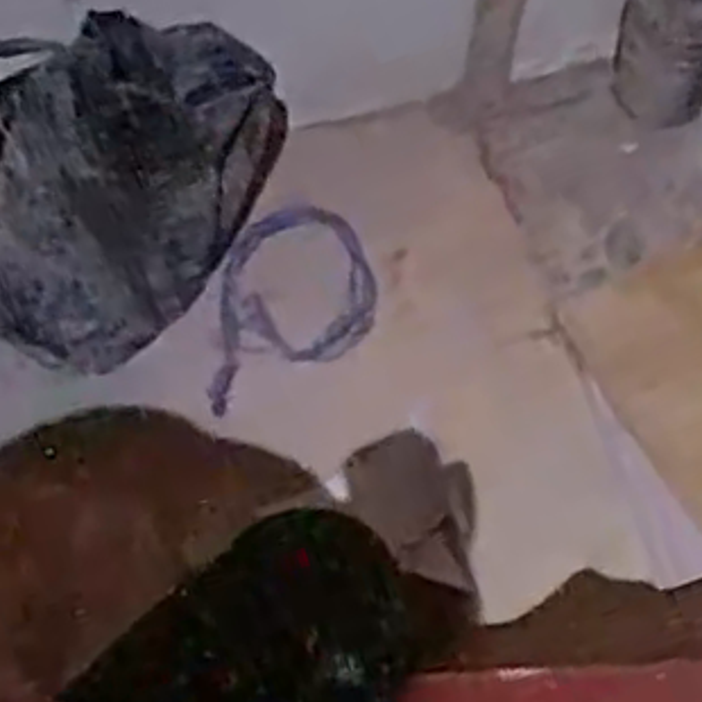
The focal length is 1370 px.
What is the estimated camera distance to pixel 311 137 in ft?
4.709

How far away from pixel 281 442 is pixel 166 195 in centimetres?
25.3

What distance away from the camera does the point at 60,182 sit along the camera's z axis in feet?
3.868

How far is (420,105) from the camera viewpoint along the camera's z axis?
1.458 meters

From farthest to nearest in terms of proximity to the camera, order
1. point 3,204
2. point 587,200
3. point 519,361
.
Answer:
point 587,200, point 519,361, point 3,204

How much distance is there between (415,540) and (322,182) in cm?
40.7

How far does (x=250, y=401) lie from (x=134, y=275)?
0.529 feet

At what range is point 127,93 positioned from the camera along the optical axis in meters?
1.138

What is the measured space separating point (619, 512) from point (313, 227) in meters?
0.425

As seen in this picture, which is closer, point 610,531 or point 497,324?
point 610,531

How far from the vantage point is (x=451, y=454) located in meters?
1.270

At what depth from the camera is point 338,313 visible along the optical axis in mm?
1346

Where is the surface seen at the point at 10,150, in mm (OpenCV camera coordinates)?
(-283, -167, 1146)

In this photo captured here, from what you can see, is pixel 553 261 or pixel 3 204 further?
pixel 553 261

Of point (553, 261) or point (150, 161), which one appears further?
point (553, 261)

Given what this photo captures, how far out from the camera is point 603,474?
1.239 metres

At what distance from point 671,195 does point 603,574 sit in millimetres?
441

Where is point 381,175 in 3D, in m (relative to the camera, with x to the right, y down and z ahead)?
(0.032, -0.183, 1.418)

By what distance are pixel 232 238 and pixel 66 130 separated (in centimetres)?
24.0

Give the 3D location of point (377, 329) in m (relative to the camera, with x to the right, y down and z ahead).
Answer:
(0.026, -0.021, 1.341)

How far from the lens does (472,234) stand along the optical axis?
4.532 feet

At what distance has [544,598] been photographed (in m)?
1.207

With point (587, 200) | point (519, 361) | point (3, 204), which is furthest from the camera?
point (587, 200)
